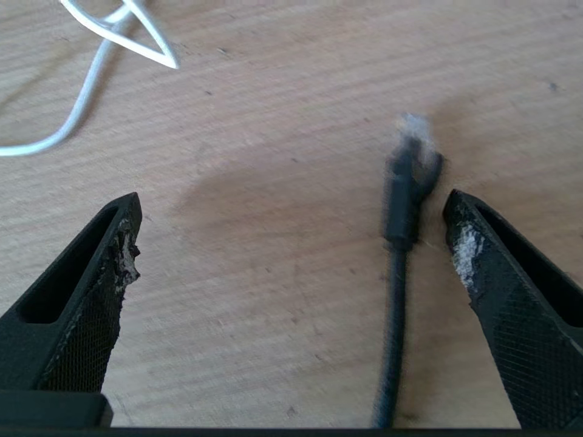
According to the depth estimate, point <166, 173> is 13.9 cm from the camera.
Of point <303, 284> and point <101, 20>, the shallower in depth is point <303, 284>.
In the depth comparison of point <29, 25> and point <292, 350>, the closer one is point <292, 350>.
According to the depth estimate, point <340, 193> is 13.7 cm from the camera.
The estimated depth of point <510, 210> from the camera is 13.4 cm.
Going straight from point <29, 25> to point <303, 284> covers 15.3 cm.
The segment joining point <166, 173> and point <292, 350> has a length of 7.5 cm.
